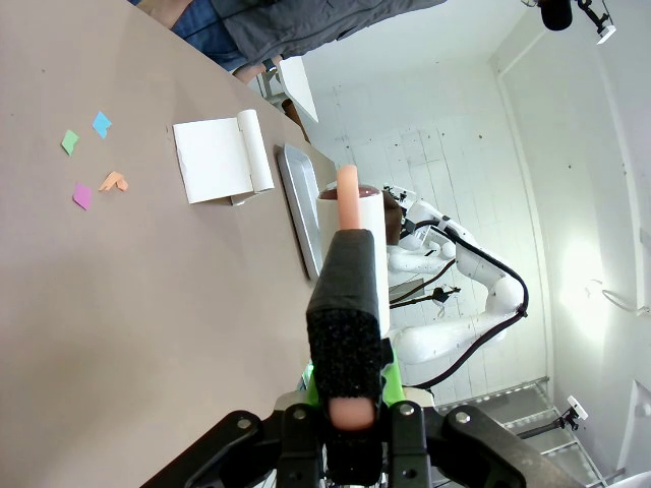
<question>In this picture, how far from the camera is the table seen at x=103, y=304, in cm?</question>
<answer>The camera is 25.4 cm from the table seen at x=103, y=304.</answer>
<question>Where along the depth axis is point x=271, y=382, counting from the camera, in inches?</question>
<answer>It's roughly 20.8 in from the lens.</answer>
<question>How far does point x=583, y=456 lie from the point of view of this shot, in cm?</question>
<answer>About 231.8 cm from the camera.</answer>
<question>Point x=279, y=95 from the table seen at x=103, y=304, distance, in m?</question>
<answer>roughly 1.330 m</answer>
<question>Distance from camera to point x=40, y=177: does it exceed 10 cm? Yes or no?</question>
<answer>yes</answer>
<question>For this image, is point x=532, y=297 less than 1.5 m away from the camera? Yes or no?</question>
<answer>no</answer>
